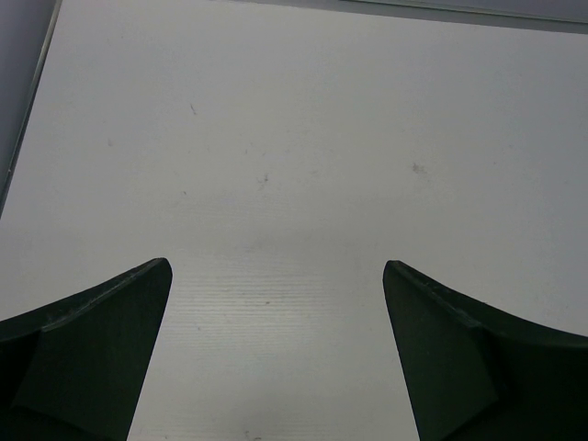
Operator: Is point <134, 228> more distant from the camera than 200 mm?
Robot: Yes
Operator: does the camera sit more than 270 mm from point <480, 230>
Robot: Yes
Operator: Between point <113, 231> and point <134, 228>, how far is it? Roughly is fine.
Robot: 23 mm
